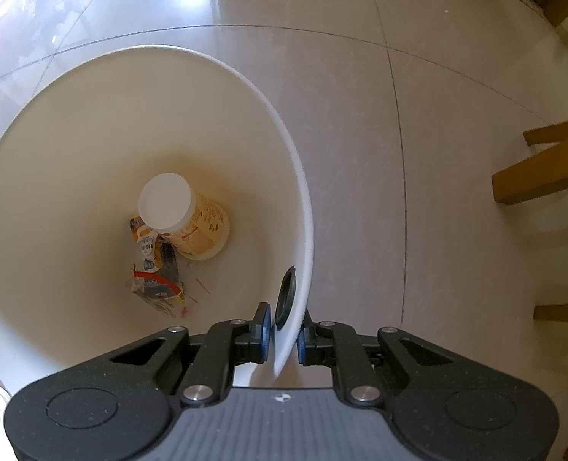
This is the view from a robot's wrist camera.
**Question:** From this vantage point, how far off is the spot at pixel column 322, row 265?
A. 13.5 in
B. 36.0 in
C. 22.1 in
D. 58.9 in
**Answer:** A

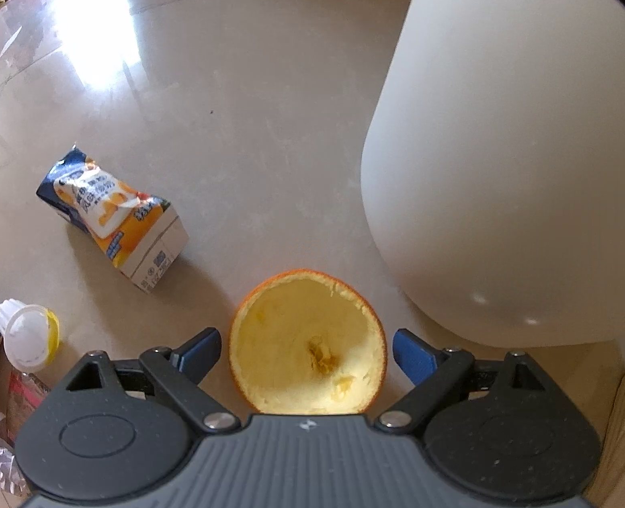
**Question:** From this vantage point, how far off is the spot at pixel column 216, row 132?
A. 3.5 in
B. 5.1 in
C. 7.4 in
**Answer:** C

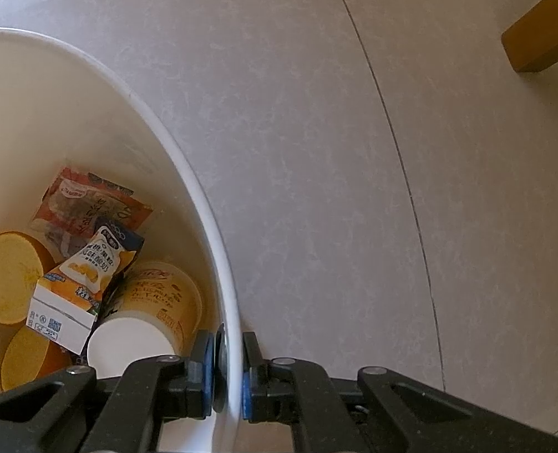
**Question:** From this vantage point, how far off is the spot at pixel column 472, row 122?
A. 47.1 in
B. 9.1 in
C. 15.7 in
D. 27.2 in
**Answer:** C

